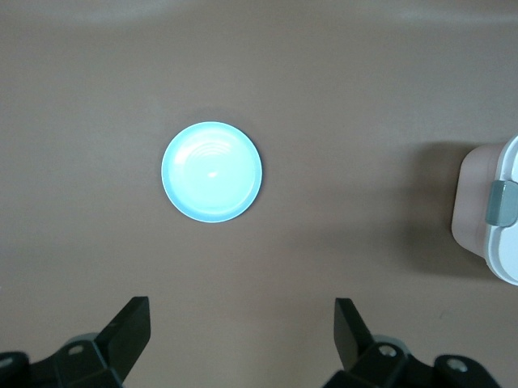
To line the gripper up with the box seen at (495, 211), it should move 13.5 inches to the right and 0.7 inches up.
In the gripper's forward direction, the gap from the tips to the box measures 11.0 inches.
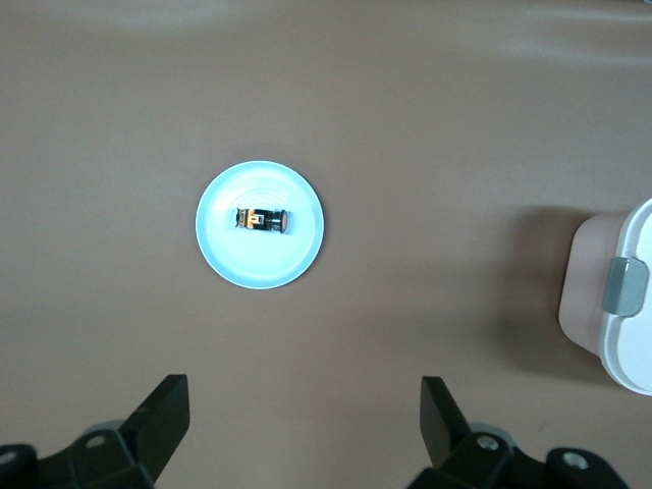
To line the gripper up with the orange switch, it should move 3.2 inches to the left and 2.7 inches up.
In the gripper's forward direction, the gap from the tips to the light blue plate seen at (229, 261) measures 16.7 inches.
